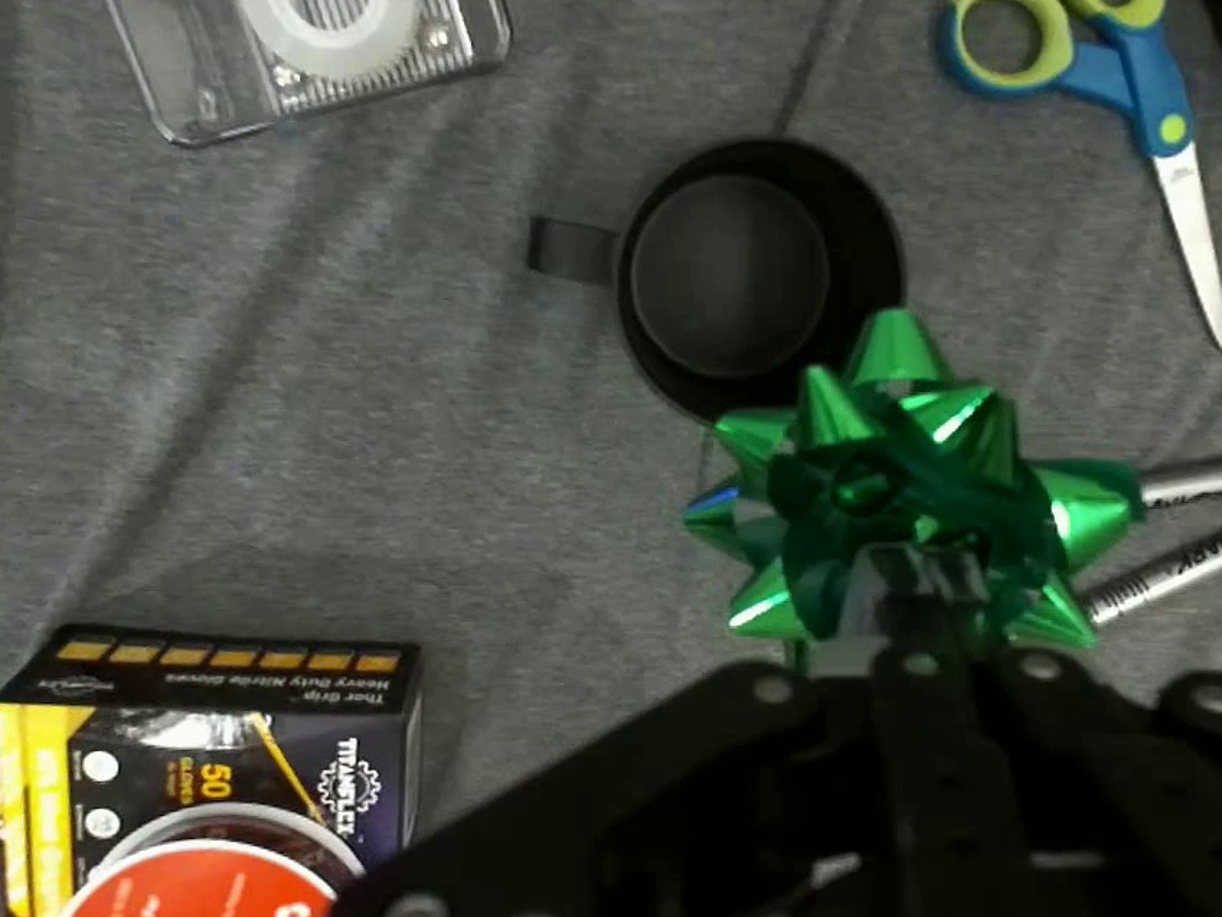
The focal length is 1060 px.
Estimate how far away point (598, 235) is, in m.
0.380
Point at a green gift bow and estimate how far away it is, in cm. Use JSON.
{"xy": [881, 464], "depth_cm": 17.1}
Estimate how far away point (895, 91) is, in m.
0.391
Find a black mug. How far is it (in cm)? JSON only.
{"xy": [752, 263], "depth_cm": 37.5}
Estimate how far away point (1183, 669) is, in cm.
48.1
